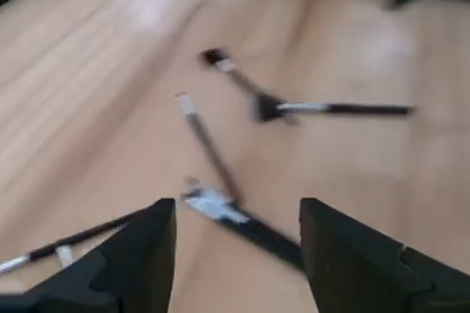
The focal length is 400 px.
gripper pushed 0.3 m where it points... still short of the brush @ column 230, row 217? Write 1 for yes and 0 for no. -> 0
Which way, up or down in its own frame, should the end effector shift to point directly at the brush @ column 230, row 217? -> down
